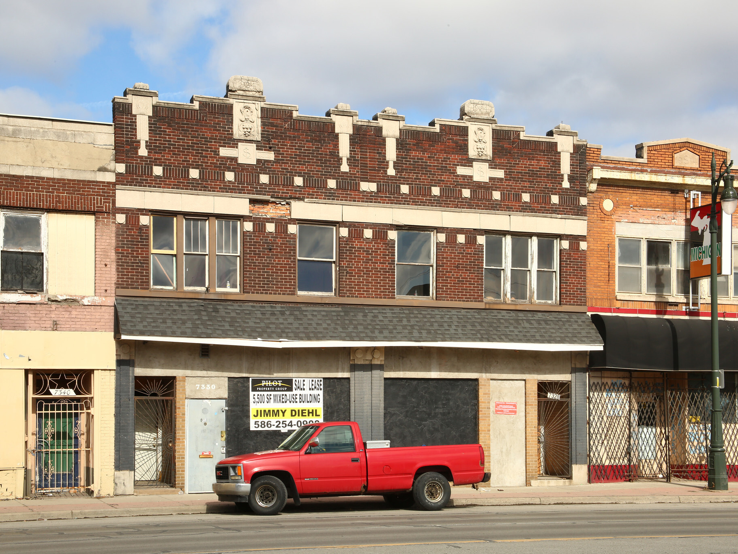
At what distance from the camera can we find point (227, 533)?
1341cm

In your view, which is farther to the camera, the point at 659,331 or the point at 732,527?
the point at 659,331

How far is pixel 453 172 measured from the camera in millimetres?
22689

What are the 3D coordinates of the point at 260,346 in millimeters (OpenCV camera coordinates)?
(-2404, 1542, 19984)

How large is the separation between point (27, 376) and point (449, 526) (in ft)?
31.5

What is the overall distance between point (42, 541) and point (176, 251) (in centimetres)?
857

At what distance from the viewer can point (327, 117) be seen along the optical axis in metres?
21.8

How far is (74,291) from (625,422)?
14212mm

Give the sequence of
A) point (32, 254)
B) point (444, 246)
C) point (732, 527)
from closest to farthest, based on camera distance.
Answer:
1. point (732, 527)
2. point (32, 254)
3. point (444, 246)

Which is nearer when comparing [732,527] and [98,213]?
[732,527]

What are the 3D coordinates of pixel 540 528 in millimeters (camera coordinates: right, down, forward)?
(2767, 4051, 14541)

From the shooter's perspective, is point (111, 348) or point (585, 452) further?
point (585, 452)

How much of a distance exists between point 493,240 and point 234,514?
10.1 meters

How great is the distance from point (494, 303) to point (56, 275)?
1053 centimetres

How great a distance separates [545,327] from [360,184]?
5.86m

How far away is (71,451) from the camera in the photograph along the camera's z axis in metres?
19.1

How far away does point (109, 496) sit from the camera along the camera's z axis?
18862mm

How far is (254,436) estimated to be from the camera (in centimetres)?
2034

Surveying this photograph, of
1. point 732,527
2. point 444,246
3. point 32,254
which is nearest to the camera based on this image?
point 732,527

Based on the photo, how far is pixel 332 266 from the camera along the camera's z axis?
70.8ft

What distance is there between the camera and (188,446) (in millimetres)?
19758

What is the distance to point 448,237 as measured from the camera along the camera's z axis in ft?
73.7

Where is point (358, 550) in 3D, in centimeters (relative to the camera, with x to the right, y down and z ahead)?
(-14, 355, 1169)
